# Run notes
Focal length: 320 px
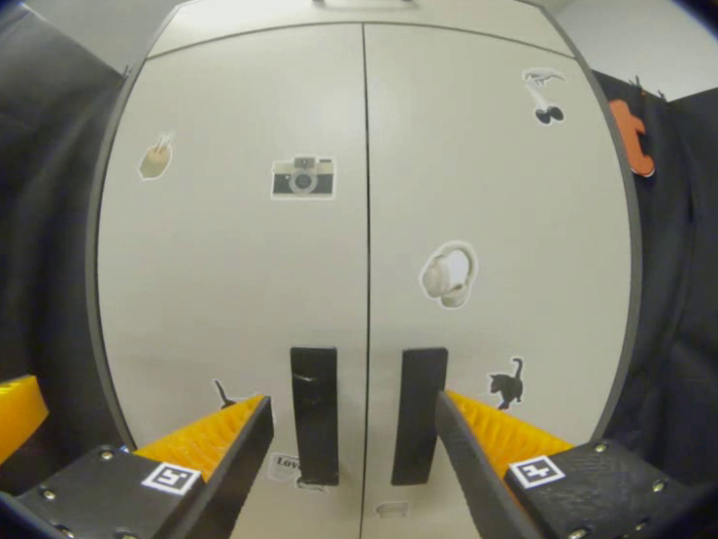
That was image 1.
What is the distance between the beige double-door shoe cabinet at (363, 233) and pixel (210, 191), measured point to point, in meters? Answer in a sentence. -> In the real scene, the beige double-door shoe cabinet at (363, 233) and pixel (210, 191) are separated by 0.120 m, point to point.
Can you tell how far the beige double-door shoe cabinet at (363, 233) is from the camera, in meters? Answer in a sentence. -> The camera's distance to the beige double-door shoe cabinet at (363, 233) comes out to 0.210 m.
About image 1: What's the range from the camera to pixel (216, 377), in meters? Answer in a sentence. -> From the look of it, pixel (216, 377) is 0.209 m from the camera.
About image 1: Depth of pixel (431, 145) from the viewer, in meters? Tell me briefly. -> In camera coordinates, pixel (431, 145) has a depth of 0.209 m.
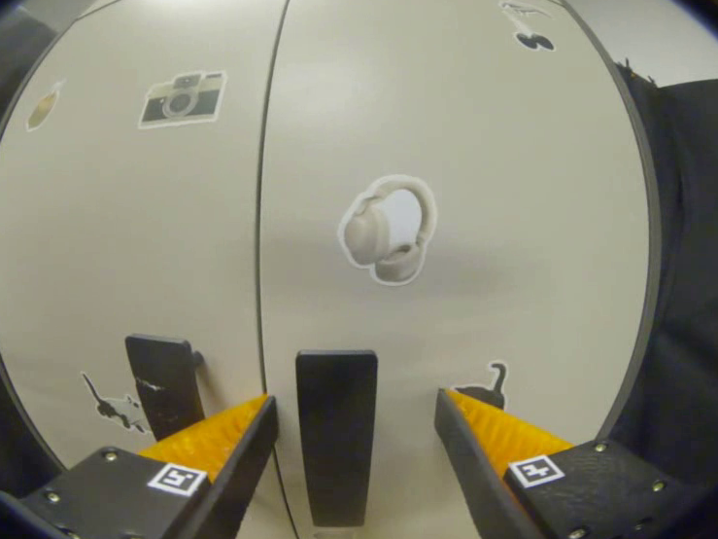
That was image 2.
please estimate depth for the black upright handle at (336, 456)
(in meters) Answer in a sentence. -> Relative to the camera, the black upright handle at (336, 456) sits at a depth of 0.136 m.
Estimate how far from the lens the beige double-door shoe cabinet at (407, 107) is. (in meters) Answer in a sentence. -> The distance between the lens and the beige double-door shoe cabinet at (407, 107) is 0.127 m.
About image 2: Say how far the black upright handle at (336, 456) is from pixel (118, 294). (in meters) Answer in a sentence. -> From the black upright handle at (336, 456) to pixel (118, 294) it is 0.145 m.
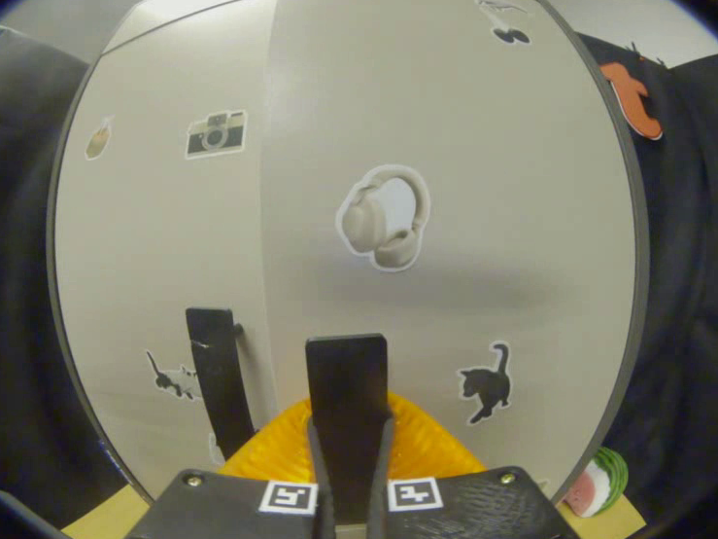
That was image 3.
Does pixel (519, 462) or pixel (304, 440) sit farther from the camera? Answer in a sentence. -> Measured from the camera, the farther of pixel (519, 462) and pixel (304, 440) is pixel (519, 462).
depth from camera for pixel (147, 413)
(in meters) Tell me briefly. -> In camera coordinates, pixel (147, 413) has a depth of 0.185 m.
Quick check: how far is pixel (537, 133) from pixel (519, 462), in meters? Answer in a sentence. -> The segment joining pixel (537, 133) and pixel (519, 462) has a length of 0.258 m.
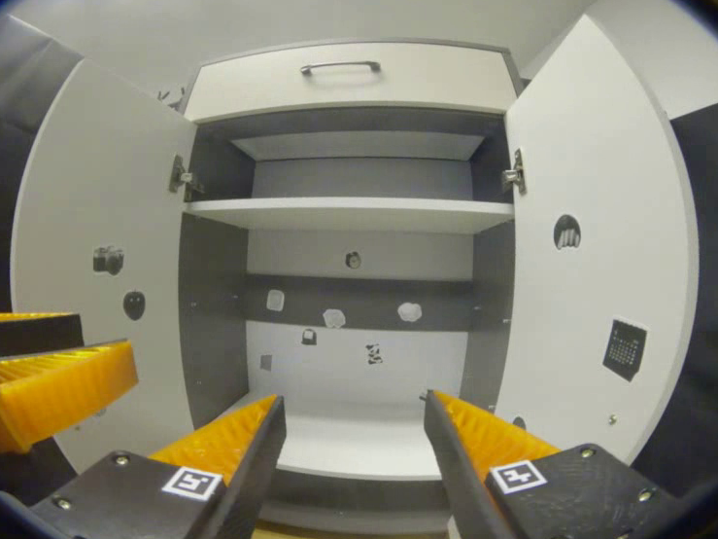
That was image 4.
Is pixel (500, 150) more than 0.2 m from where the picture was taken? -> yes
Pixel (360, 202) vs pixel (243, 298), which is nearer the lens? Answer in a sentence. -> Between pixel (243, 298) and pixel (360, 202), the nearer to the camera turns out to be pixel (360, 202).
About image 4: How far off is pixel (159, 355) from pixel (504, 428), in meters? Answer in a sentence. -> Pixel (159, 355) lies at a distance from pixel (504, 428) of about 0.438 m.
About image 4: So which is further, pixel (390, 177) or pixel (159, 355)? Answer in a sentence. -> Between pixel (390, 177) and pixel (159, 355), the more distant from the lens is pixel (390, 177).
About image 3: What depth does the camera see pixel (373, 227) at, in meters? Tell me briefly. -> The photo places pixel (373, 227) at a depth of 0.159 m.
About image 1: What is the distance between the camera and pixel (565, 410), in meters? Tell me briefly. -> Along the camera's viewing axis, pixel (565, 410) is 0.209 m out.
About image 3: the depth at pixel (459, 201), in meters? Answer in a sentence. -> From the look of it, pixel (459, 201) is 0.157 m from the camera.
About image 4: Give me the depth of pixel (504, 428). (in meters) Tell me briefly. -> From the lens, pixel (504, 428) is about 0.100 m away.
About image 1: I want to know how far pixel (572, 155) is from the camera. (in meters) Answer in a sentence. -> From where the picture was taken, pixel (572, 155) is about 0.207 m away.
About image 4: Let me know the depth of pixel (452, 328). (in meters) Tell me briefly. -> The camera is separated from pixel (452, 328) by 0.676 m.
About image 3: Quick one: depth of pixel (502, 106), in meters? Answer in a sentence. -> The estimated depth of pixel (502, 106) from the camera is 0.152 m.
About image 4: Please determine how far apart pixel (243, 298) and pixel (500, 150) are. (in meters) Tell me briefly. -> Pixel (243, 298) and pixel (500, 150) sit about 0.626 m from each other.
